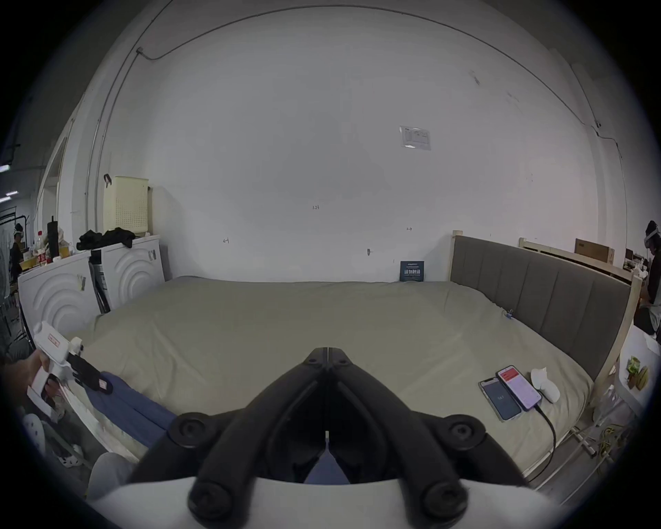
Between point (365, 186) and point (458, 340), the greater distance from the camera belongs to point (365, 186).
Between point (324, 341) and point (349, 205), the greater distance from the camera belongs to point (349, 205).
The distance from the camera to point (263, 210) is 1.192 m.
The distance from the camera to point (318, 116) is 1.048 m.
